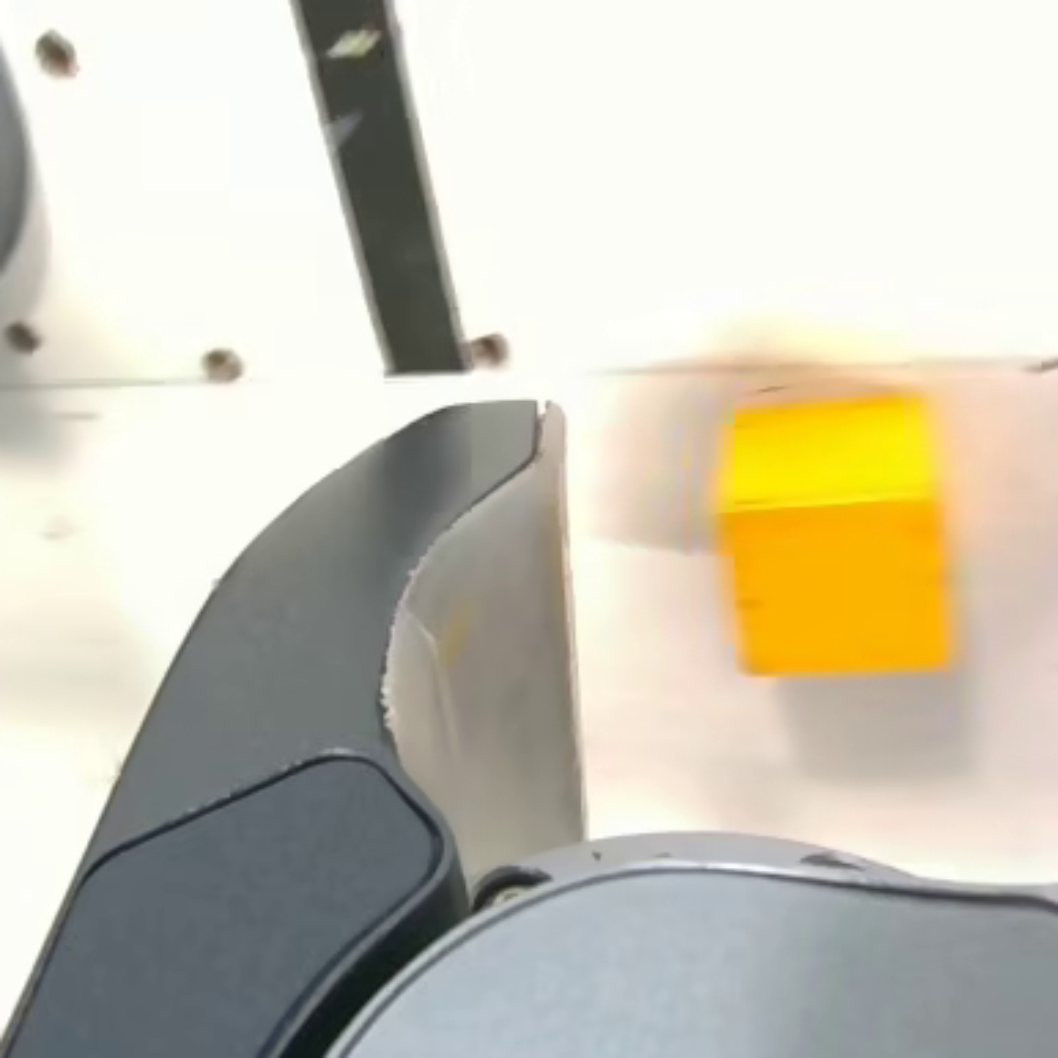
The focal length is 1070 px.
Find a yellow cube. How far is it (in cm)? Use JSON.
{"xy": [829, 505], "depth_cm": 19.0}
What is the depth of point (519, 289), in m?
0.220
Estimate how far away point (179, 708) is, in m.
0.081
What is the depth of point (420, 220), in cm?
21.6
